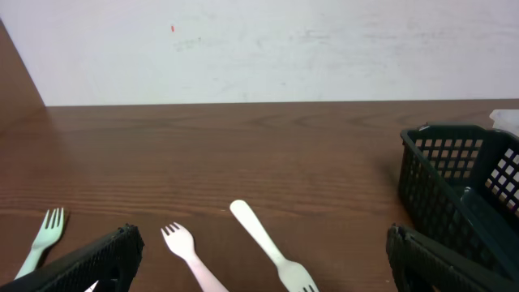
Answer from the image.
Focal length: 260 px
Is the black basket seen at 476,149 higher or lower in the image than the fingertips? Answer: Higher
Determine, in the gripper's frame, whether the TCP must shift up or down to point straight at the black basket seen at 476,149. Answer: Down
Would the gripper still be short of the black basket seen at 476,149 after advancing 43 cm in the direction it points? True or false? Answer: False
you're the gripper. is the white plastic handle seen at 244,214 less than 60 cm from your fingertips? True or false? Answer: True
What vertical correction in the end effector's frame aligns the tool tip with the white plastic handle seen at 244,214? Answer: 14.5 cm down
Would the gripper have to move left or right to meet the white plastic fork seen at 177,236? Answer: Left
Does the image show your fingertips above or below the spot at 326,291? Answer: Above
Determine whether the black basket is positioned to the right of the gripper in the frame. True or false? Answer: True
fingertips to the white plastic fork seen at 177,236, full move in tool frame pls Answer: 9.4 cm left; 14.8 cm down; 14.9 cm forward
